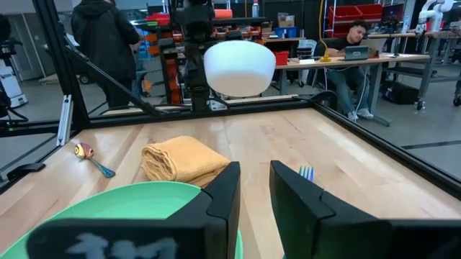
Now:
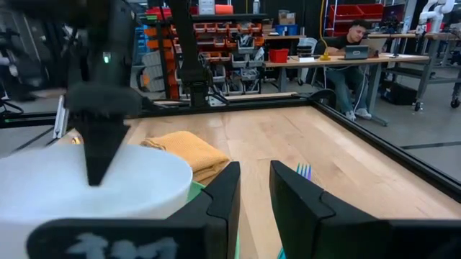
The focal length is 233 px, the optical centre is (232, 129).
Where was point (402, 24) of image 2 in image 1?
[401, 24]
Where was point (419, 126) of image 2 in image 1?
[422, 125]
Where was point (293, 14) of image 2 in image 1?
[292, 17]
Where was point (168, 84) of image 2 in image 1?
[170, 89]
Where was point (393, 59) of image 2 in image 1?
[394, 59]
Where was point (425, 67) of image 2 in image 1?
[426, 66]
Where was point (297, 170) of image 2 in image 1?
[299, 173]
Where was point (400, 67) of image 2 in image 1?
[401, 66]
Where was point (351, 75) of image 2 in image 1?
[352, 75]
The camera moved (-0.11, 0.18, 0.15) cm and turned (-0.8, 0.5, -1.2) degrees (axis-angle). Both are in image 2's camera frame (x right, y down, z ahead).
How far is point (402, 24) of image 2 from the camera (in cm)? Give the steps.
Same point in image 1: (401, 24)
Lens distortion: small
Corrected for the turn = (401, 24) rotated by (0.8, -0.5, 1.2) degrees = (401, 24)
Shift in x = 401 - 402 = -1 px, too small to triangulate
Depth by eye: about 334.4 cm
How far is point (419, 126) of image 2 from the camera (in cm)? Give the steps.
Same point in image 1: (422, 125)
Lens distortion: small
Corrected for the turn = (422, 125) rotated by (0.8, -0.5, 1.2) degrees = (419, 126)
Shift in x = 419 - 419 = 0 px, too small to triangulate
Depth by eye: about 262.2 cm
